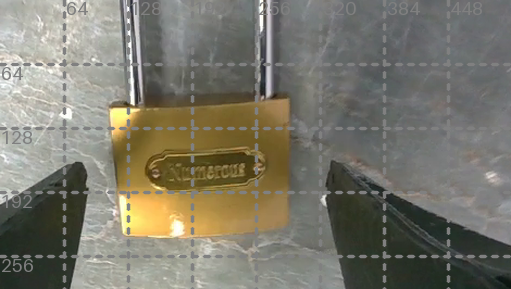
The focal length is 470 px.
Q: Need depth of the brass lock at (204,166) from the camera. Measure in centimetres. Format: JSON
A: {"estimate_cm": 14.8}
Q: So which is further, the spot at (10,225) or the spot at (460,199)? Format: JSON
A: {"estimate": "spot at (460,199)"}
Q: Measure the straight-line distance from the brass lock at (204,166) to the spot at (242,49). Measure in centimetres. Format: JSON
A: {"estimate_cm": 4.0}
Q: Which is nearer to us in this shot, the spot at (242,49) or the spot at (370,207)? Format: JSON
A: {"estimate": "spot at (370,207)"}
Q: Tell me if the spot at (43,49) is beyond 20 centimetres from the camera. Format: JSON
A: {"estimate": false}
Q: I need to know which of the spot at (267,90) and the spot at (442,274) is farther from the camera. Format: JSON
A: {"estimate": "spot at (267,90)"}
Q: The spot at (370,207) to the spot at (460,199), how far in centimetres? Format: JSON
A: {"estimate_cm": 7.4}
